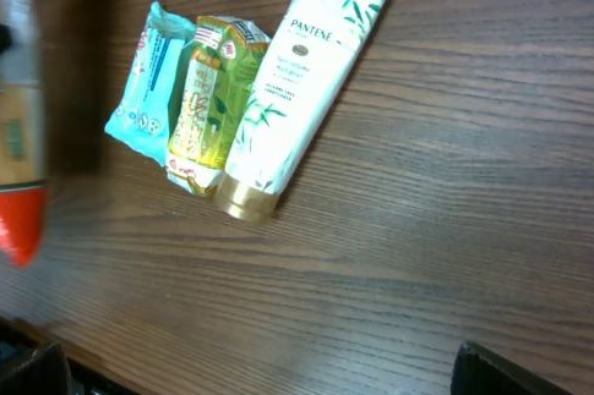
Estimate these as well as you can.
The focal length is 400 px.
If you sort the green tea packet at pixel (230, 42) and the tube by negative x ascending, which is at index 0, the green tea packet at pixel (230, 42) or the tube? the tube
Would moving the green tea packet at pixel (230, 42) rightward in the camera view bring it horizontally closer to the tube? yes
